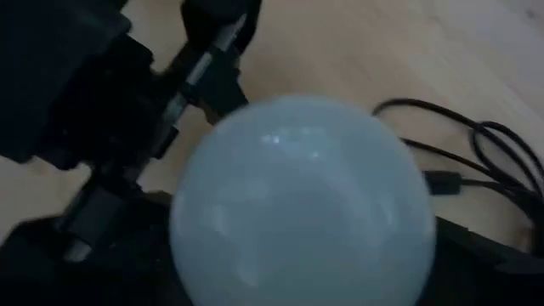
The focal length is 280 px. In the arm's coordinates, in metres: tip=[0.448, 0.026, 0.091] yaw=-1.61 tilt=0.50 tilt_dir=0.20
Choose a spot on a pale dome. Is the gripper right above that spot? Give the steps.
Pale dome: pixel (302, 204)
Where the gripper would land: (300, 202)
Offset right in the picture ≈ 0.002 m
Offset up in the picture ≈ 0.002 m
Picture right, in the arm's axes = (cos(yaw), sin(yaw)) = (cos(-1.61), sin(-1.61)) = (-0.039, -0.999)
Picture up, in the arm's axes = (-sin(yaw), cos(yaw)) = (0.999, -0.039)
Move = offset right * picture right + offset up * picture up = 0.002 * (-0.039, -0.999) + 0.002 * (0.999, -0.039) = (0.002, -0.002) m
Target = tip + move = (0.448, 0.026) + (0.002, -0.002) = (0.450, 0.024) m
Distance to move = sqrt(0.002^2 + (-0.002)^2) = 0.003 m
Lined up (within 0.02 m)? 0.003 < 0.02, so yes
